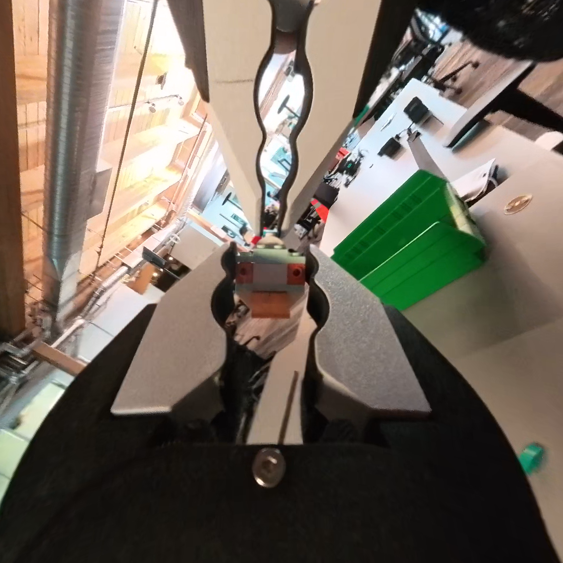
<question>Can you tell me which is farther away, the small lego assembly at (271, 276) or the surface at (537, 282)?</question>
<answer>the surface at (537, 282)</answer>
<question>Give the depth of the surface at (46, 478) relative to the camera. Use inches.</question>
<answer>about 2.0 in</answer>
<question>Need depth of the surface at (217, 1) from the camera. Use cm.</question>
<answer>about 9.6 cm</answer>
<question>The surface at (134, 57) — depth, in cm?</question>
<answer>about 331.2 cm</answer>
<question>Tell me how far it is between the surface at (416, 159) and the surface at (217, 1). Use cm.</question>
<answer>about 111.5 cm</answer>
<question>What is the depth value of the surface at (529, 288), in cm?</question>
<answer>about 32.8 cm</answer>
